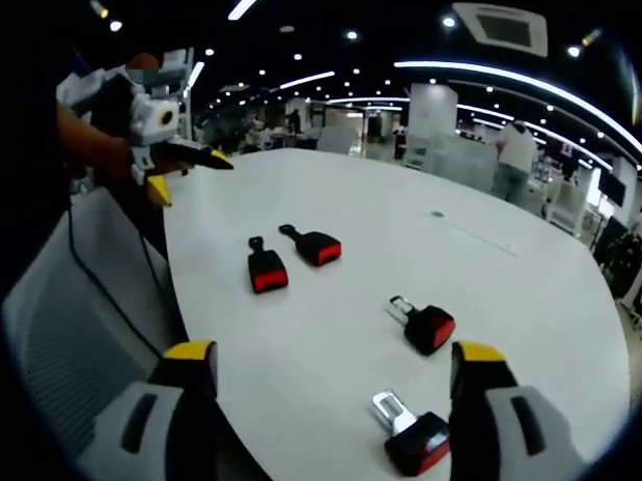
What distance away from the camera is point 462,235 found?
1.489 feet

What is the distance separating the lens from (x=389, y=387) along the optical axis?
17.0cm

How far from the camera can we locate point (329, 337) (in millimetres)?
226

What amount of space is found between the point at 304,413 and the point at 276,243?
0.299 meters

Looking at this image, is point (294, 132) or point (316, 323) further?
point (294, 132)

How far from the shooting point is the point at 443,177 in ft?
3.666

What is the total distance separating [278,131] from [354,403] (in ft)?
20.365

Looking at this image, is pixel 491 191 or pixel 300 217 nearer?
pixel 300 217

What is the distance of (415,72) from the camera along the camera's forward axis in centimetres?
367.5

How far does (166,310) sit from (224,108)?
6.336 meters

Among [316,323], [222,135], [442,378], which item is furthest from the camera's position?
[222,135]

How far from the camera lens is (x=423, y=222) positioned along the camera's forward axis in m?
0.508

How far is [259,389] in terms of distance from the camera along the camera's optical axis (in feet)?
0.548

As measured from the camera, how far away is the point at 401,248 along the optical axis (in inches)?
15.51

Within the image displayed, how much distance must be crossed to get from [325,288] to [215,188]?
25.99 inches

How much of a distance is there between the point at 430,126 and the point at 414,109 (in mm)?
593

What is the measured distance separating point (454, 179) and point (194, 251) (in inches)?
50.98

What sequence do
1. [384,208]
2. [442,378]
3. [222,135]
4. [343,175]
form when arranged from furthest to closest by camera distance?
[222,135] → [343,175] → [384,208] → [442,378]

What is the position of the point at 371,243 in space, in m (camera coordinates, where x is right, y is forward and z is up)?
(0.096, 0.408, -0.005)

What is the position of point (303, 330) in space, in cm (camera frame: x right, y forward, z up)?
(-2.0, 23.4, -10.2)

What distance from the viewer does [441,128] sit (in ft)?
13.316

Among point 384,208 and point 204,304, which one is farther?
point 384,208

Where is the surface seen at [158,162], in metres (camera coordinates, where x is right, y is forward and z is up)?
(-0.268, 0.271, 0.132)
